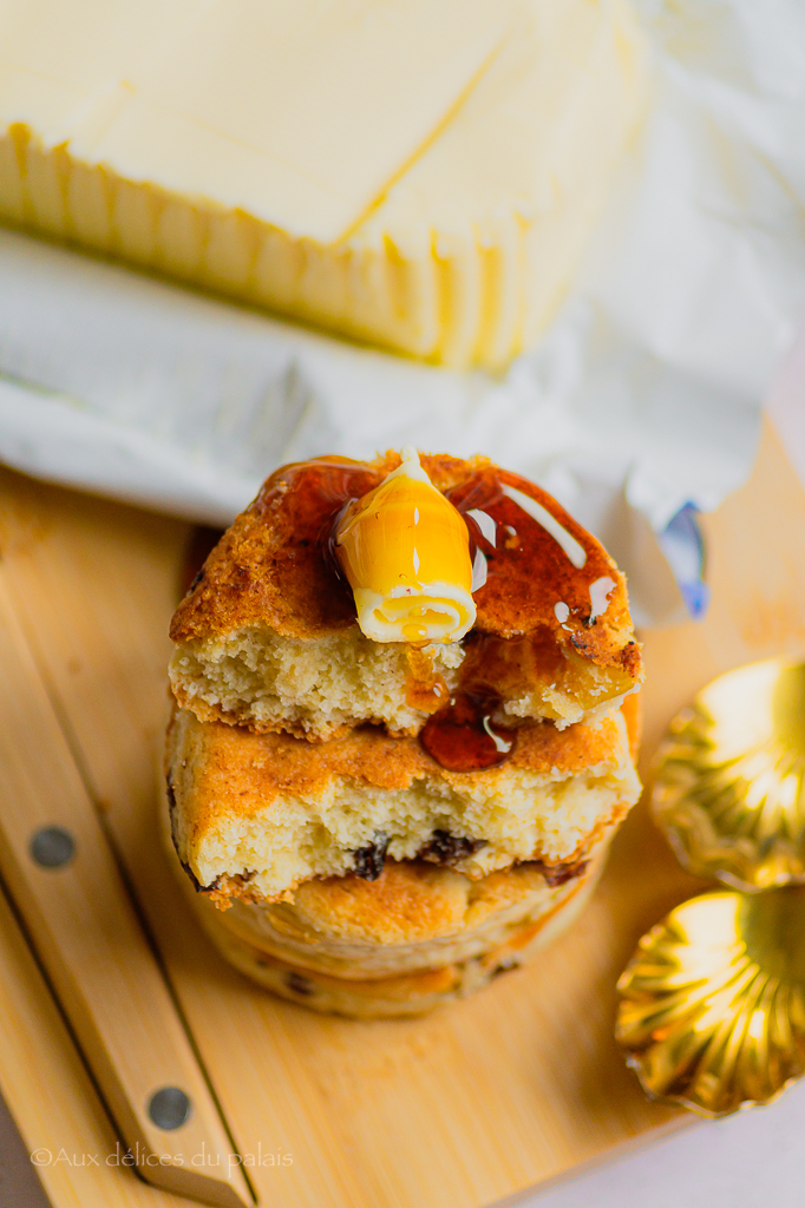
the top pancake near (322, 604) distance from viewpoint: 24.4cm
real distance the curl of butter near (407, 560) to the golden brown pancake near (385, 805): 4.6cm
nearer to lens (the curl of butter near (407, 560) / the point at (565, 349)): The curl of butter near (407, 560)
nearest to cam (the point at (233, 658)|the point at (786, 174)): The point at (233, 658)
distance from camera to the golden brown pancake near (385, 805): 25.7cm
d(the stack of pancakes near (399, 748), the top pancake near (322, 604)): 2.6cm
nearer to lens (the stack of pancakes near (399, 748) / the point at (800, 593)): The stack of pancakes near (399, 748)
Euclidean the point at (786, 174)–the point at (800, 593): 8.2cm
